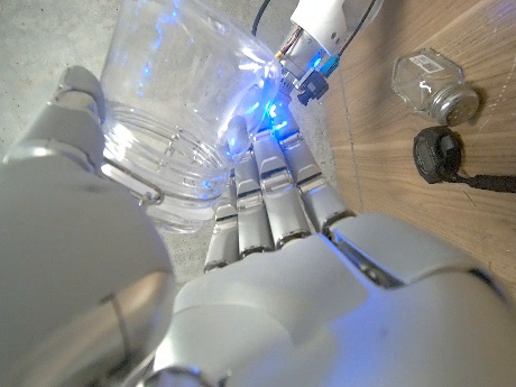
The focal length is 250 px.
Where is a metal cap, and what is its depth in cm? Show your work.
Position in the image: (455, 101)
Edge pixels: (439, 90), (468, 119)
Apparent size = √((468 − 439)² + (119 − 90)²) = 41 px
Physical size ≈ 3.7 cm
Depth = focal length × physical size / apparent size = 250 × 3.7 / 41 = 22.6 cm
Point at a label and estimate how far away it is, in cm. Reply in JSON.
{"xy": [425, 63], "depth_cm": 26.9}
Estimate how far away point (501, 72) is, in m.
0.211
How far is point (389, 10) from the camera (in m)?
0.360
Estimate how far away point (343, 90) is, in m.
0.633
